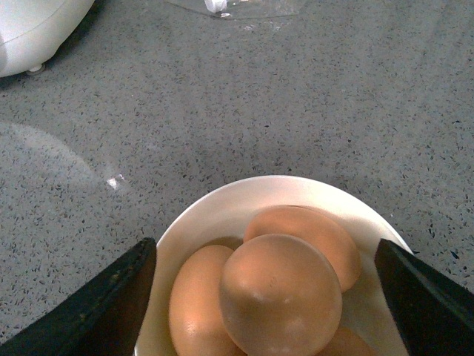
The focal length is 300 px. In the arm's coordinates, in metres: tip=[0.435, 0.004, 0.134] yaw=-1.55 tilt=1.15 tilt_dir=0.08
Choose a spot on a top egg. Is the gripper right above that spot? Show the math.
Top egg: pixel (281, 292)
Spot straight below the gripper: (260, 247)
Offset right in the image ≈ 0.006 m
Offset up in the image ≈ -0.017 m
Image right, in the arm's axes = (cos(yaw), sin(yaw)) = (cos(-1.55), sin(-1.55)) = (0.021, -1.000)
Image up, in the arm's axes = (-sin(yaw), cos(yaw)) = (1.000, 0.021)
Move = offset right × image right + offset up × image up = 0.006 × (0.021, -1.000) + (-0.017) × (1.000, 0.021) = (-0.017, -0.006) m
Target = tip + move = (0.435, 0.004) + (-0.017, -0.006) = (0.418, -0.002) m
Distance to move = √((-0.017)² + (-0.006)²) = 0.018 m
Lined up (within 0.02 m)? 0.018 < 0.02, so yes
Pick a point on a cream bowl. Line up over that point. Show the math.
Cream bowl: pixel (215, 215)
Spot straight below the gripper: (260, 247)
Offset right in the image ≈ -0.022 m
Offset up in the image ≈ 0.029 m
Image right, in the arm's axes = (cos(yaw), sin(yaw)) = (cos(-1.55), sin(-1.55)) = (0.021, -1.000)
Image up, in the arm's axes = (-sin(yaw), cos(yaw)) = (1.000, 0.021)
Move = offset right × image right + offset up × image up = -0.022 × (0.021, -1.000) + 0.029 × (1.000, 0.021) = (0.029, 0.023) m
Target = tip + move = (0.435, 0.004) + (0.029, 0.023) = (0.464, 0.027) m
Distance to move = √(0.029² + 0.023²) = 0.037 m
Lined up before moving (within 0.02 m)? 0.037 ≥ 0.02, so no
